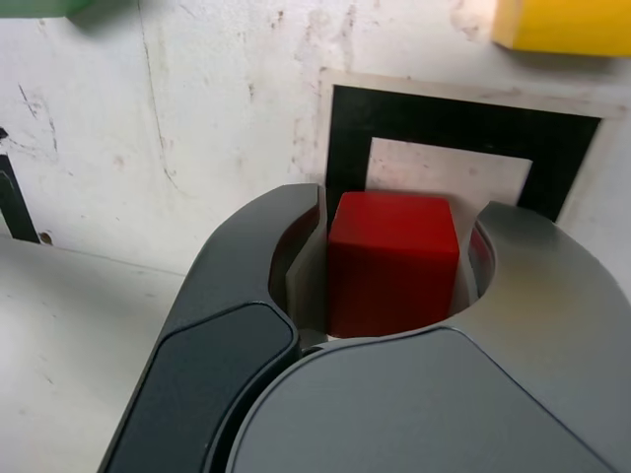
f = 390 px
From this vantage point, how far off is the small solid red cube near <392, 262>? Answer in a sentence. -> The small solid red cube near <392, 262> has a depth from the camera of 11.2 cm.
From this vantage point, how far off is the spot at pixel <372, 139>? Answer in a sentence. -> The spot at pixel <372, 139> has a depth from the camera of 15.3 cm.
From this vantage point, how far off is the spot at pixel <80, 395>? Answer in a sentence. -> The spot at pixel <80, 395> has a depth from the camera of 31.1 cm.
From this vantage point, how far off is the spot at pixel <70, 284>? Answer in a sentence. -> The spot at pixel <70, 284> has a depth from the camera of 24.3 cm.
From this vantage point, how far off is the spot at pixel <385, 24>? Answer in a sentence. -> The spot at pixel <385, 24> has a depth from the camera of 13.2 cm.
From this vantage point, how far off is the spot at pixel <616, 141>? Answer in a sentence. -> The spot at pixel <616, 141> has a depth from the camera of 13.3 cm.
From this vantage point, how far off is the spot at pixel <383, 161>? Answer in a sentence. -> From where the picture was taken, the spot at pixel <383, 161> is about 15.6 cm away.
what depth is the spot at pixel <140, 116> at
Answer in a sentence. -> The z-distance from the camera to the spot at pixel <140, 116> is 17.2 cm.
